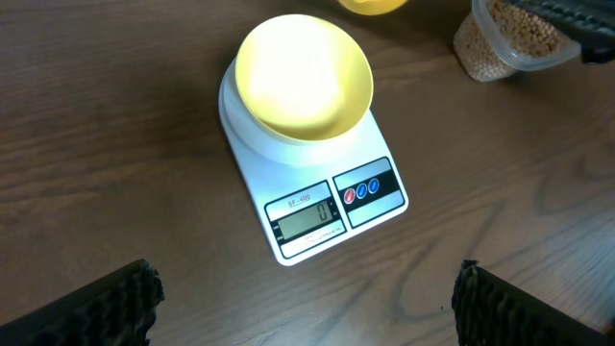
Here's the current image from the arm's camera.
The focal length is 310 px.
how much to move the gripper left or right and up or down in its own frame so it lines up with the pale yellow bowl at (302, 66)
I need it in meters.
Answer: Left by 0.007 m; up by 0.032 m
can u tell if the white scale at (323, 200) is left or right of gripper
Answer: Right
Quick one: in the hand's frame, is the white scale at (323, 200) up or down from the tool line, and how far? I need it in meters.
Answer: Down by 0.085 m
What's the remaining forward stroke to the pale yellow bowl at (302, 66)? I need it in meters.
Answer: 0.248 m
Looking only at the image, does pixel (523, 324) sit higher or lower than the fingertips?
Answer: Lower
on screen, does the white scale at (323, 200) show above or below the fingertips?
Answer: Above
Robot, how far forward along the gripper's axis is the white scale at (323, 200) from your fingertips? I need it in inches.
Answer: 7.5 in
